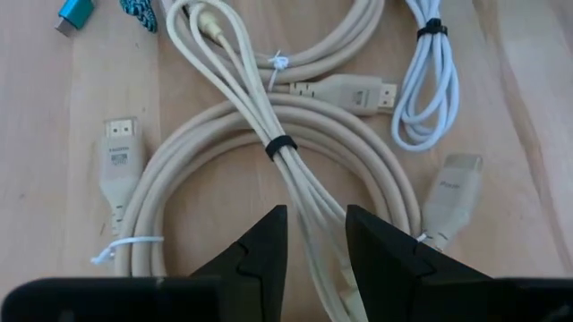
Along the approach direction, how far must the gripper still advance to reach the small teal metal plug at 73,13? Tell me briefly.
Estimated 77mm.
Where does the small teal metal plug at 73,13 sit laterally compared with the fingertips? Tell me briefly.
Something like 127mm to the left.
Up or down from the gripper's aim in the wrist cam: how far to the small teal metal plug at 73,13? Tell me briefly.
A correction of 79mm up.
